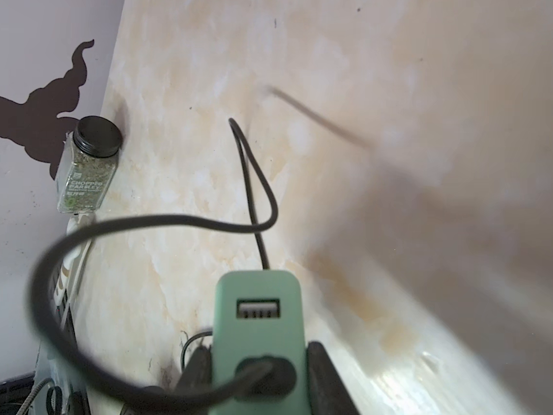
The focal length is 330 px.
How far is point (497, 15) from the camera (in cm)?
9.9
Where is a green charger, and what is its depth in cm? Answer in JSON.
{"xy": [257, 297], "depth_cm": 9.6}
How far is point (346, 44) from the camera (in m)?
0.14
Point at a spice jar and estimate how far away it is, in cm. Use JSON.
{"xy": [86, 170], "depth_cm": 33.0}
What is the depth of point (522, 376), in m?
0.09
